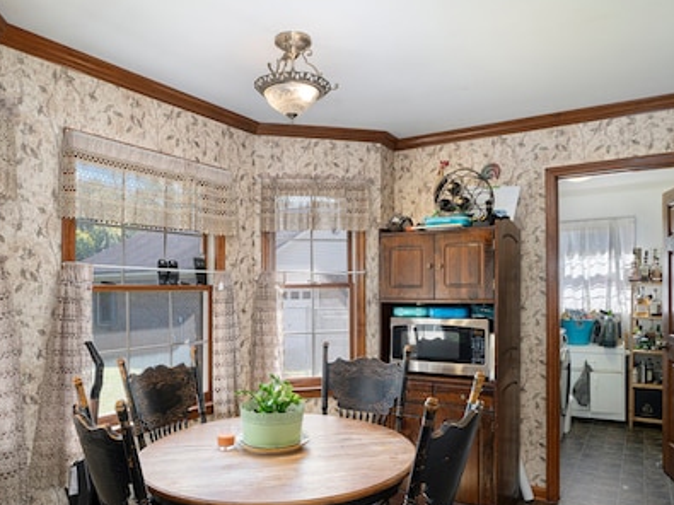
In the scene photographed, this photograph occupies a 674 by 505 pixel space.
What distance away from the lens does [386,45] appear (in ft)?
8.70

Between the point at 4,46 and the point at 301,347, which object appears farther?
the point at 301,347

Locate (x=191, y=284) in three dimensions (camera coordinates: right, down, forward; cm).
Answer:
(-95, 21, 339)

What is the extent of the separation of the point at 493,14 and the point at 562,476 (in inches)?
133

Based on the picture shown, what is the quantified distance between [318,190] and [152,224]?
1.27m

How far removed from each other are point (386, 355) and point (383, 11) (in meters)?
2.26

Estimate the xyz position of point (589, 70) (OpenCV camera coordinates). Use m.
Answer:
(1.39, -0.99, 2.96)

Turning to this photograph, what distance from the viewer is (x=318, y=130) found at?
3914 millimetres

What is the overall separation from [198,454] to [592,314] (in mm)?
5075

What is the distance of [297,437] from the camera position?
2.14 meters

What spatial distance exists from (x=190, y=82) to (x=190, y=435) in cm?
199

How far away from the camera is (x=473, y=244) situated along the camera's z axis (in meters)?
3.33

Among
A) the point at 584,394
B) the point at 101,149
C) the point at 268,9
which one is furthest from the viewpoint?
the point at 584,394

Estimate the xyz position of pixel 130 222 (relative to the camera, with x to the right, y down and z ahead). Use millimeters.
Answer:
(-1169, -161, 2968)

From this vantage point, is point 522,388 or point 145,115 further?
point 522,388

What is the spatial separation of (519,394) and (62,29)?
136 inches

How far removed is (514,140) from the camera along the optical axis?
3.84 meters

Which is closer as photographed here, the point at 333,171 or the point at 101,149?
the point at 101,149

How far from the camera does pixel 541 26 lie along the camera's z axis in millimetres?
2472

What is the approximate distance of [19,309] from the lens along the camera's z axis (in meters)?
2.42

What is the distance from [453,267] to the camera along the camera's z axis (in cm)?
340

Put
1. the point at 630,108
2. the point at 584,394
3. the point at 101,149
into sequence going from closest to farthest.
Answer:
the point at 101,149 → the point at 630,108 → the point at 584,394

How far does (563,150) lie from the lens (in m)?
3.68
